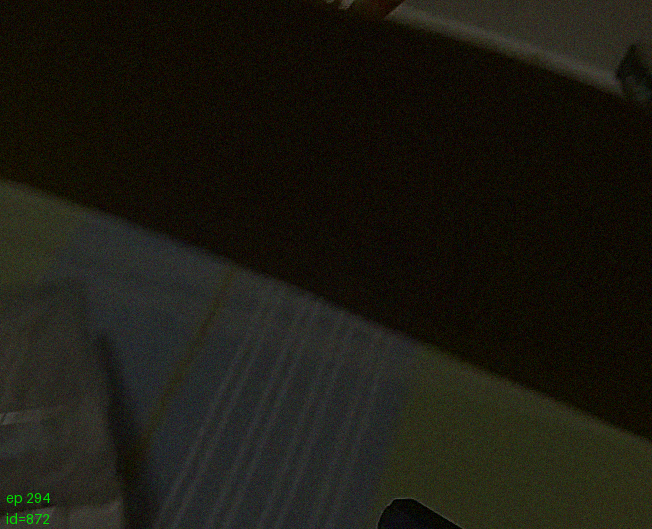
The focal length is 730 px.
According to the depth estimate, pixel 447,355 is twenty-six centimetres from the camera.
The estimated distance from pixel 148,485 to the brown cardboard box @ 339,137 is twelve centimetres.
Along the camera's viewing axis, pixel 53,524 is eighteen centimetres out.
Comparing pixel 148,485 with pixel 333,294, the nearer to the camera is pixel 148,485.
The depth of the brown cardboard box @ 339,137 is twenty-two centimetres.
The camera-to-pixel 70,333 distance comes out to twenty centimetres.
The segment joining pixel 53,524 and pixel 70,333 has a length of six centimetres.
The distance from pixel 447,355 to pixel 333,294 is five centimetres.
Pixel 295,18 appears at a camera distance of nineteen centimetres.
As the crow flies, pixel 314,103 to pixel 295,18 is three centimetres.
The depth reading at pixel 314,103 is twenty-one centimetres.
